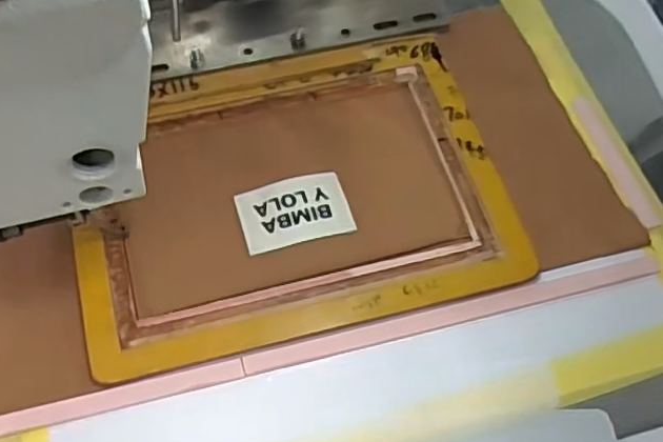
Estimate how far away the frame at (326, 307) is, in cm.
35.0
